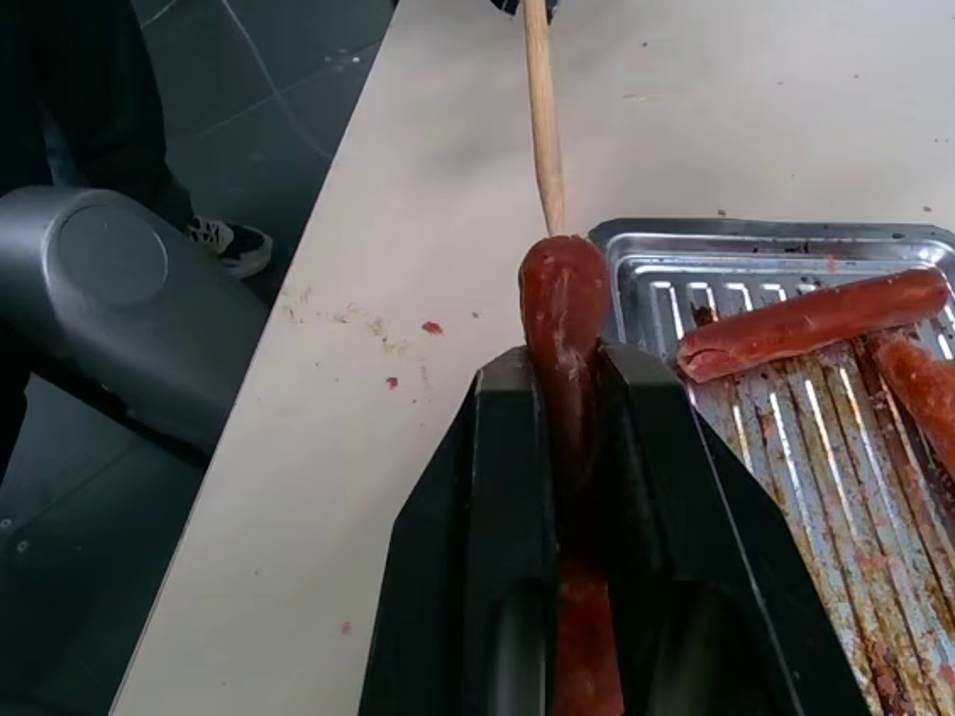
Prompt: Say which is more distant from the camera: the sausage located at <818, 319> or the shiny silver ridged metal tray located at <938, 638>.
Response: The sausage.

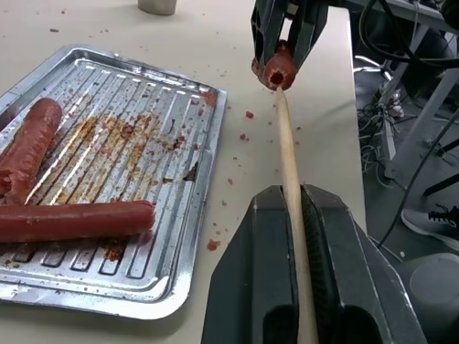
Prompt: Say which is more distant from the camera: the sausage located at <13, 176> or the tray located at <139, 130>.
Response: The tray.

